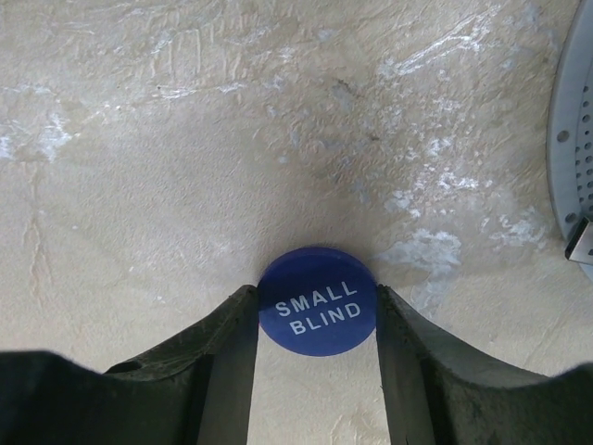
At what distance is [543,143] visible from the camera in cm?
12.6

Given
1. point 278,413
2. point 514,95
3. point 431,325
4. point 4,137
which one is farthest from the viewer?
point 278,413

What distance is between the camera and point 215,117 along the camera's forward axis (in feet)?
0.435

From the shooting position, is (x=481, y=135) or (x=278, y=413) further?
(x=278, y=413)

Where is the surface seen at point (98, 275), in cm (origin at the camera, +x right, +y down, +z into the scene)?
(-7.8, 2.1, 16.3)

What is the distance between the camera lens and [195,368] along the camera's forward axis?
0.074 metres

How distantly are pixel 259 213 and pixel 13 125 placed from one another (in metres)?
0.087

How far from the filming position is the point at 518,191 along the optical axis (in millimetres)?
133

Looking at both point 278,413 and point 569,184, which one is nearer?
point 569,184

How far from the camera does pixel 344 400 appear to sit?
0.595ft

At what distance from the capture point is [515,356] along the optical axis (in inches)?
6.41

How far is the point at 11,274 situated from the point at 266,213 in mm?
107

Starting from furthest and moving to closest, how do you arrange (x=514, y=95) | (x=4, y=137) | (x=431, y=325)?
(x=4, y=137), (x=514, y=95), (x=431, y=325)

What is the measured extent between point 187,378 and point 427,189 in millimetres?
101

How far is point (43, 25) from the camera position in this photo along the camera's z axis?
0.413 ft

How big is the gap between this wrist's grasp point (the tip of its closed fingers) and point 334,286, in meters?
0.008

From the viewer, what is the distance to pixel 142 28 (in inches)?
4.86

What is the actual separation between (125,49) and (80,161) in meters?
0.042

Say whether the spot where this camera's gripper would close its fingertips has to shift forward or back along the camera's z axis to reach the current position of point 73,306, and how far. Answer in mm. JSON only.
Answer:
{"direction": "forward", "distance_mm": 23}

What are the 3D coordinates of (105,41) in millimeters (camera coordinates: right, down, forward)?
(-58, -55, 126)

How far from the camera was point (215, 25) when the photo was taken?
121 mm

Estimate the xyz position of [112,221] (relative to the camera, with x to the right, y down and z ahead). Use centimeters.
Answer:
(-6.7, 0.0, 15.2)

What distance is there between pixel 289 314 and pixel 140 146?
78 millimetres

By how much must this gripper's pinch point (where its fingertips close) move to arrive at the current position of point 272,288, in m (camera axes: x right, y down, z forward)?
(-0.017, -0.004, 0.000)

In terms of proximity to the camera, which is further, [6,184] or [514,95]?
[6,184]

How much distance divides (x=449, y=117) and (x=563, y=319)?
0.319 ft

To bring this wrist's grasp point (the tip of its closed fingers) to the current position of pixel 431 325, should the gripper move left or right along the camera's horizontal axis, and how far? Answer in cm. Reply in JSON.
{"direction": "right", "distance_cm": 2.6}
